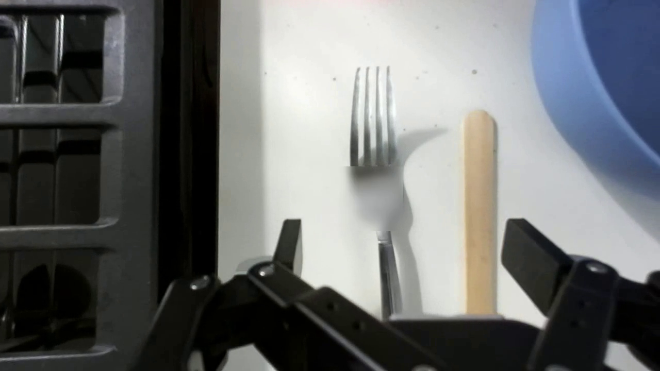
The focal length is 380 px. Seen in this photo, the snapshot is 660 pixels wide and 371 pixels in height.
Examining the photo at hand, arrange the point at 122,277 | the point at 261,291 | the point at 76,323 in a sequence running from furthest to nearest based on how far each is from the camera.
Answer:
the point at 76,323, the point at 122,277, the point at 261,291

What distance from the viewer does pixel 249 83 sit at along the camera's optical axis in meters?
0.197

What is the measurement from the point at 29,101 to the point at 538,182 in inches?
10.67

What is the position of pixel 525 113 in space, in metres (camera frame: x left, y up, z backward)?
(-0.104, 0.040, -0.203)

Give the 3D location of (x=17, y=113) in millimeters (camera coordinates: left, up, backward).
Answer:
(128, 30, -153)

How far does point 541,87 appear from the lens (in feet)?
0.590

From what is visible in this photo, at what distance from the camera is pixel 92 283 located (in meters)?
0.188

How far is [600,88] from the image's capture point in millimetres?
136

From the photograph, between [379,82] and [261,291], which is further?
[379,82]

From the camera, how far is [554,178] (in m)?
0.201

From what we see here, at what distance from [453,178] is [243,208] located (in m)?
0.110

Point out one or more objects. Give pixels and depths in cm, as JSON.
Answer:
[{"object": "steel fork", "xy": [380, 154], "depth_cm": 19.6}, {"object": "wooden fork", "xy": [479, 211], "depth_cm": 19.8}]

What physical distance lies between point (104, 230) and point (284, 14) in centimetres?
13.7

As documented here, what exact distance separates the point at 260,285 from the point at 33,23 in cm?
20.0

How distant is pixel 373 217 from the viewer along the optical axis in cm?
19.5

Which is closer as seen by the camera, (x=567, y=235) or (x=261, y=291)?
(x=261, y=291)

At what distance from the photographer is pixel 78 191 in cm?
19.0

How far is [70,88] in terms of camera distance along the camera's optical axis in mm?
197
